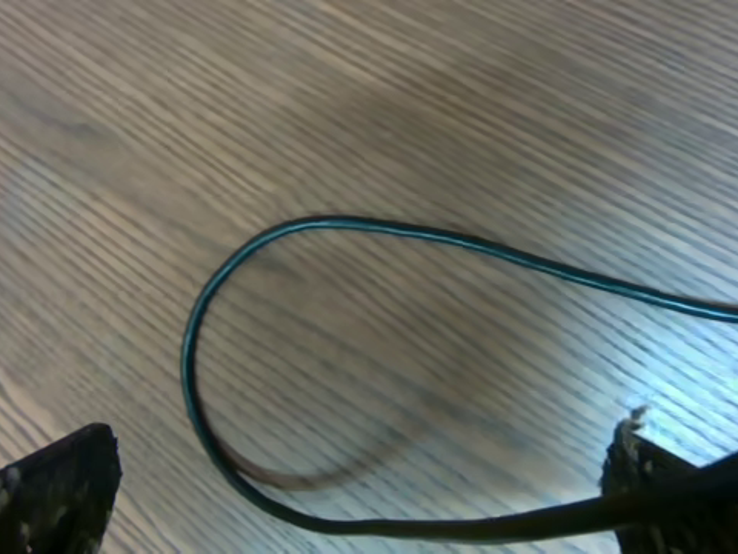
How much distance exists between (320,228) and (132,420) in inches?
4.68

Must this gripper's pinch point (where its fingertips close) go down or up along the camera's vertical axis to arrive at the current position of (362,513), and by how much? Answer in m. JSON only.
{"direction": "down", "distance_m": 0.056}

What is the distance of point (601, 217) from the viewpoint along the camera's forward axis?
17.4 centimetres

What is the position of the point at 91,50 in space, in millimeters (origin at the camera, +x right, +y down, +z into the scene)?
(-129, -105, 230)

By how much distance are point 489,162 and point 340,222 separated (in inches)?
2.38

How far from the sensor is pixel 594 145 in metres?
0.18

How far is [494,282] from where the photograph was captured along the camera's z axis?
18.2cm

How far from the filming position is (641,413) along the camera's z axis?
6.64 inches

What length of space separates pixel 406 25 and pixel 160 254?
139mm

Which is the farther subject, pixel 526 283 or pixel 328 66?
pixel 328 66

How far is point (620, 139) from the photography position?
0.17 meters

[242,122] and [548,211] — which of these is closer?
[548,211]

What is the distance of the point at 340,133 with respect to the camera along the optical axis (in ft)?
0.65

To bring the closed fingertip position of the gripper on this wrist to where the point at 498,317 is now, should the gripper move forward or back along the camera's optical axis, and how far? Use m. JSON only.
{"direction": "forward", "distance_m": 0.086}

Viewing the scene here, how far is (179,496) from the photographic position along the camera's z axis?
0.21m

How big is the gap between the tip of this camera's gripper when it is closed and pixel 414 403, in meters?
0.10

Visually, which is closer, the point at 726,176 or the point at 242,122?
the point at 726,176

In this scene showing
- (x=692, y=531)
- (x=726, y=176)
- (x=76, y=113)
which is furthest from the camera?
(x=76, y=113)

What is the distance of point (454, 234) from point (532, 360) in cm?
5.3

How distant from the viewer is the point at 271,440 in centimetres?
20.1

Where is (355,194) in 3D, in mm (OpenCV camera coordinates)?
(-5, -32, 196)

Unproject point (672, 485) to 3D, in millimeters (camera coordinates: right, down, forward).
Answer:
(46, 32, 75)

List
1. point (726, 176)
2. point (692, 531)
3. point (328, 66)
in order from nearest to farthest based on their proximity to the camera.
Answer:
point (692, 531), point (726, 176), point (328, 66)

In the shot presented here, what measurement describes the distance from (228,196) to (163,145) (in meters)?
0.04

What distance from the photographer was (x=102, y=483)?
90 millimetres

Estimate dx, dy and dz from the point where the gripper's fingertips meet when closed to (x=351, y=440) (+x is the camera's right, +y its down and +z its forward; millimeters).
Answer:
(-5, 29, 98)

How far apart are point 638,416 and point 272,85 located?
186 mm
